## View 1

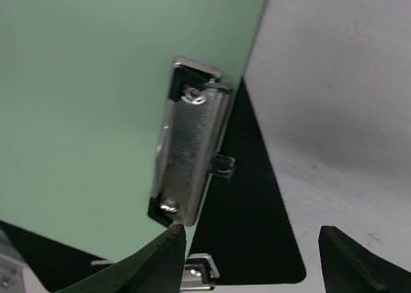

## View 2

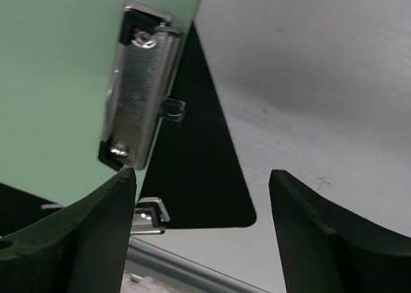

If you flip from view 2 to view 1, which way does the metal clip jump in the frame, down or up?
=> down
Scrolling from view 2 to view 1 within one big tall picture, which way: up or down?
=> up
